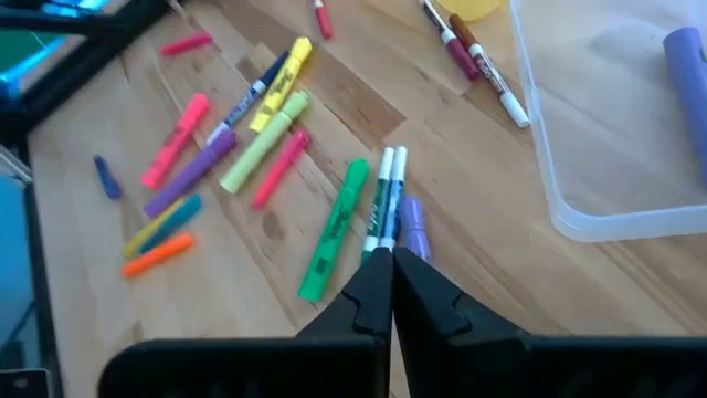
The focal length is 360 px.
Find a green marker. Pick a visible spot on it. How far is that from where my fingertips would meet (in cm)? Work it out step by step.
Where the fingertips would meet: pixel (395, 260), depth ≈ 10.9 cm
Green marker: pixel (337, 226), depth ≈ 27.8 cm
Forward = object depth − fingertip depth = 27.8 − 10.9 = 16.9 cm
Right of the fingertips ≈ -2.8 cm
Down from the fingertips ≈ 0.2 cm
Straight-line distance = √(forward² + right² + down²) = √(16.9² + (-2.8)² + 0.2²) = 17.1 cm
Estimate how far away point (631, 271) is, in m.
0.21
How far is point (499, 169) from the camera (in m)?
0.27
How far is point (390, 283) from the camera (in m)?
0.08
